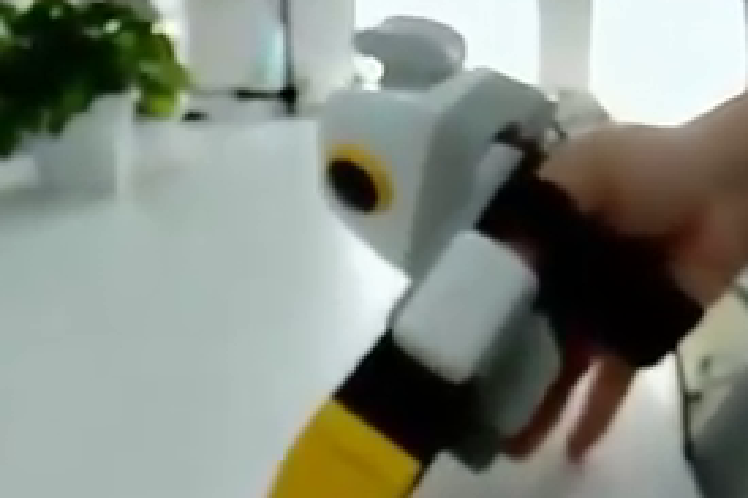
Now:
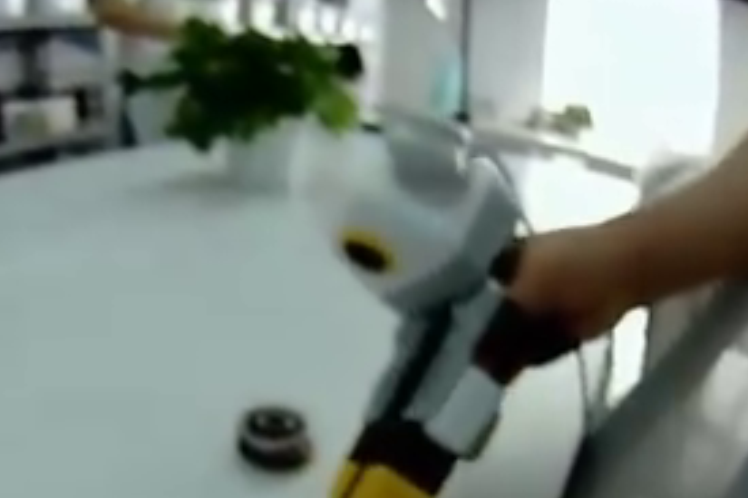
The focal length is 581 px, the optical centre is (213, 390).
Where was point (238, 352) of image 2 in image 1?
[100, 453]
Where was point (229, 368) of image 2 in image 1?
[93, 495]
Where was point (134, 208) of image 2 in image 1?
out of view
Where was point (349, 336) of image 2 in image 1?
[282, 377]
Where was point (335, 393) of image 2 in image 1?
out of view
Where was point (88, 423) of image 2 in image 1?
out of view
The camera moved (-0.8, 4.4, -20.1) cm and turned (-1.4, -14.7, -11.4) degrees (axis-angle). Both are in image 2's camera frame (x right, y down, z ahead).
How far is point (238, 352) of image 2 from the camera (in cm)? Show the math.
Match in image 1: (100, 453)
Lens distortion: small
Corrected for the turn = (100, 453) rotated by (1.4, 14.7, 11.4) degrees = (241, 429)
Parallax in y = 429 − 352 = 77 px
Pixels from centre = 429 − 390 = 39 px
Depth = (focal length × move down − pixels from centre × move ahead) / parallax = (581 × 4.4 − 39 × (-20.1)) / 77 = (2556.4 − (-783.9)) / 77 = 3340.3 / 77 = 43.4 cm
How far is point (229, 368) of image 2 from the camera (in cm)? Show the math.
Match in image 1: (93, 495)
Lens distortion: small
Corrected for the turn = (93, 495) rotated by (1.4, 14.7, 11.4) degrees = (227, 468)
Parallax in y = 468 − 368 = 100 px
Pixels from centre = 468 − 390 = 78 px
Depth = (focal length × move down − pixels from centre × move ahead) / parallax = (581 × 4.4 − 78 × (-20.1)) / 100 = (2556.4 − (-1567.8)) / 100 = 4124.2 / 100 = 41.2 cm
